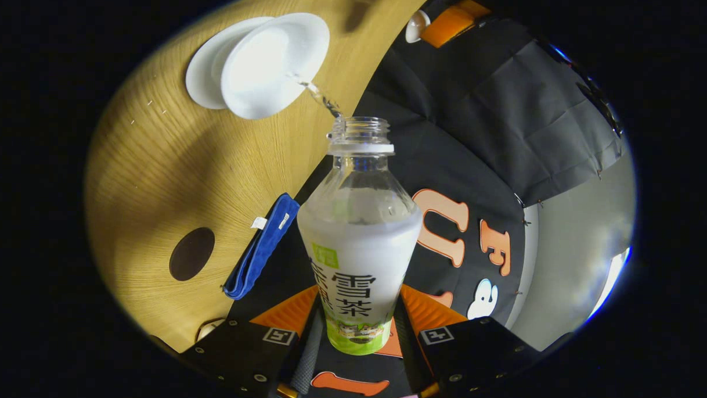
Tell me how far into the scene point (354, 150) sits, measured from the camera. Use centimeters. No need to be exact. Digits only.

7

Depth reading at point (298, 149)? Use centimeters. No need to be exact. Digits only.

37

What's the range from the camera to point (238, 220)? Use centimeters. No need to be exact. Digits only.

27

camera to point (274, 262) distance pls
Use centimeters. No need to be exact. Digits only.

44

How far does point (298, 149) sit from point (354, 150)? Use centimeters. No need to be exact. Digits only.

33

